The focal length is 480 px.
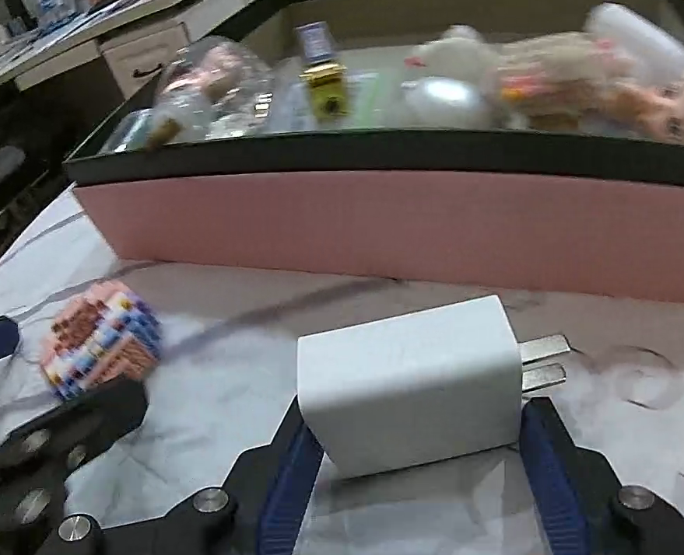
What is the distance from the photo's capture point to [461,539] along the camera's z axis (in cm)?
10.1

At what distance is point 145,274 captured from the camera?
8.07 inches

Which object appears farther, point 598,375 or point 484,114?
point 484,114

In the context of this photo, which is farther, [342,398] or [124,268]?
[124,268]

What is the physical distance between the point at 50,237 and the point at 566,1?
358 mm

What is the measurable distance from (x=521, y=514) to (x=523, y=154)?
0.302 ft

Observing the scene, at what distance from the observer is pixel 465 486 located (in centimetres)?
11.0

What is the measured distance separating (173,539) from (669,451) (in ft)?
0.382

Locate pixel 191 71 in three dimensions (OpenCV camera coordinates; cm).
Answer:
(-6.1, -8.0, 17.1)

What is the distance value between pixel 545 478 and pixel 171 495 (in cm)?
10.6

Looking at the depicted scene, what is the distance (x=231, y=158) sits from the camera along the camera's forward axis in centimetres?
15.2

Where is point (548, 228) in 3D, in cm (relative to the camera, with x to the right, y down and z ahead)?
(5.9, -1.4, 12.8)

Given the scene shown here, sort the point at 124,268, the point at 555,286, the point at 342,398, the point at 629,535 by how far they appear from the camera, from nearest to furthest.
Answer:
the point at 629,535, the point at 342,398, the point at 555,286, the point at 124,268

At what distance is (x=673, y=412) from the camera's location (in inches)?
4.08

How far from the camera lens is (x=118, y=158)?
0.171 m

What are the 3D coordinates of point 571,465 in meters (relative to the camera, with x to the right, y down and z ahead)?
(0.043, 0.036, 0.079)

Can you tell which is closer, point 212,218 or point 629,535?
point 629,535

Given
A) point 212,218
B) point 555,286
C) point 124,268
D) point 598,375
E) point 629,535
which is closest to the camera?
point 629,535

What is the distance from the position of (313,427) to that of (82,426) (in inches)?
2.67

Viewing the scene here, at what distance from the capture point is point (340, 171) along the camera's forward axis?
14.0 centimetres

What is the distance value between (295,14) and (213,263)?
0.231 meters

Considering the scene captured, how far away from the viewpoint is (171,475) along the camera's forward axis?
0.134 meters

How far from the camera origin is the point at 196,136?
0.533 ft
